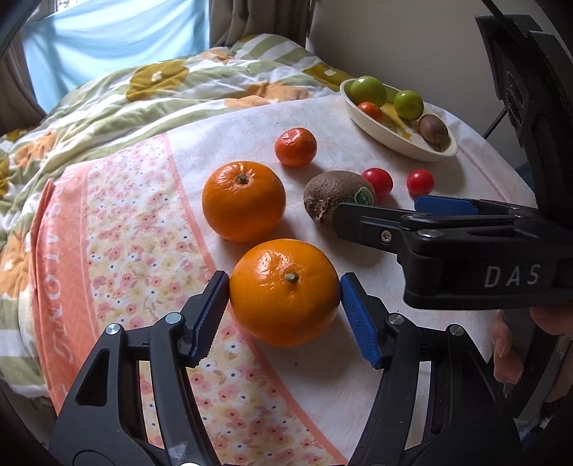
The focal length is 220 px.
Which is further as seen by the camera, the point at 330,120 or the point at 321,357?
the point at 330,120

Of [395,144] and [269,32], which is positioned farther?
[269,32]

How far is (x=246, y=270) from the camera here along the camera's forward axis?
104mm

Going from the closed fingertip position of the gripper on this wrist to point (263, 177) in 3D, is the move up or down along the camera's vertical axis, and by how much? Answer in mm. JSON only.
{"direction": "up", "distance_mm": 61}

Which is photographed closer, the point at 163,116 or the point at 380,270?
the point at 380,270

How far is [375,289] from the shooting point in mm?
150

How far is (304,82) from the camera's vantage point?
0.661 meters

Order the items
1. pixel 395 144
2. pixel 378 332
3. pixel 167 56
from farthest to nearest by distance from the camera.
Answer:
1. pixel 167 56
2. pixel 395 144
3. pixel 378 332

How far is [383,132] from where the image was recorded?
220 mm

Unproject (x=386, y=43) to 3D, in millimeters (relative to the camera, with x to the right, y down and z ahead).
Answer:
(472, -818, 700)

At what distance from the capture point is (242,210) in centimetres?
13.0

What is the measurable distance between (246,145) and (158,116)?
0.502 metres

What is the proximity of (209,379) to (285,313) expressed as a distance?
2.94 inches

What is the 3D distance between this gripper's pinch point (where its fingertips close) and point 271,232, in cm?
4.4

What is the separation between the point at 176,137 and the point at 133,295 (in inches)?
6.80

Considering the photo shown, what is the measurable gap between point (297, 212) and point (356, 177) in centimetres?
5.5

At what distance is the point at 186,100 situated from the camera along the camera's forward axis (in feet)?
1.840

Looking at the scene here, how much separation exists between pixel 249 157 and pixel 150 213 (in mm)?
106

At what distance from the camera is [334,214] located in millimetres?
111

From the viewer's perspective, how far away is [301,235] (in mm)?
167

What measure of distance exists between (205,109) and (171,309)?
55.5 cm

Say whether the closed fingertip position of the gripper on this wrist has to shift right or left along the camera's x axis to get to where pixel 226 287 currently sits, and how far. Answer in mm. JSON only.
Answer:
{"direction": "left", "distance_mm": 30}

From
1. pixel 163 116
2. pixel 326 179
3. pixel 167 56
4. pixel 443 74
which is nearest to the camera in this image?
pixel 326 179

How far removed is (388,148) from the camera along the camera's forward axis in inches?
9.89

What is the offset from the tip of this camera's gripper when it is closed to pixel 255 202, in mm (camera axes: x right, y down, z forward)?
(-18, -45, 1)

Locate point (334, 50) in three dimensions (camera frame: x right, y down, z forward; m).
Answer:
(0.281, -0.966, 0.972)

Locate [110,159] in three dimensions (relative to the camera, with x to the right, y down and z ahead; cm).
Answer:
(-20.1, -6.8, 18.7)
